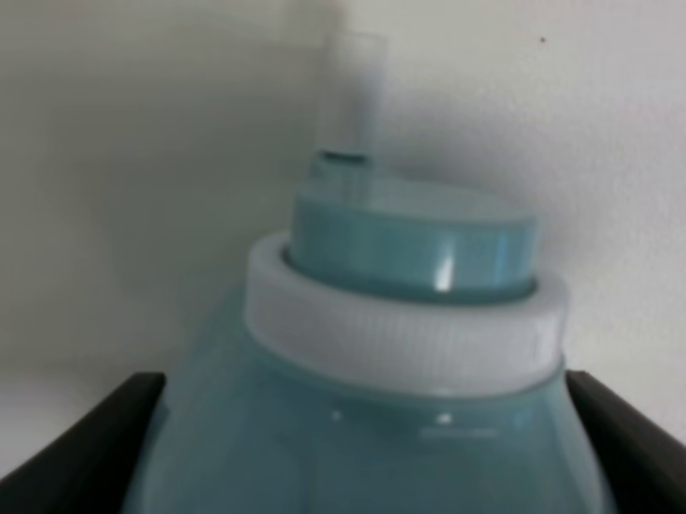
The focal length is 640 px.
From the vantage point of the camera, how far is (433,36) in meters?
0.128

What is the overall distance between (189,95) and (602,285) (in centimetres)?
9.5

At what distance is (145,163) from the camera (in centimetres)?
13.2

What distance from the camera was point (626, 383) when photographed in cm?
14.4

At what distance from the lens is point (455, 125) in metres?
0.132

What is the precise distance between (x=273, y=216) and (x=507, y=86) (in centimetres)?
5.4

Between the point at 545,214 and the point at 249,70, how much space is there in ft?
0.222

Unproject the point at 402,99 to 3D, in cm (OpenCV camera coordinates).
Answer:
(1.2, -3.3, 13.0)

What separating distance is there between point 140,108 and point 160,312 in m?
0.042

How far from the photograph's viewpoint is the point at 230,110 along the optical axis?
130 mm

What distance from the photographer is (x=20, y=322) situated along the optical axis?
5.45 inches

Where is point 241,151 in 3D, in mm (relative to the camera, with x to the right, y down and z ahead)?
(-20, -23, 132)

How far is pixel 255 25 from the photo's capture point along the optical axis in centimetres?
12.7

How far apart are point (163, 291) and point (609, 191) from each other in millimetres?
96

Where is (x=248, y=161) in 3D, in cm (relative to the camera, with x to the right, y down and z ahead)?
(-1.9, -2.1, 13.2)

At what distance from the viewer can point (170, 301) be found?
139 millimetres

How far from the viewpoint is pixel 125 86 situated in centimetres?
12.9
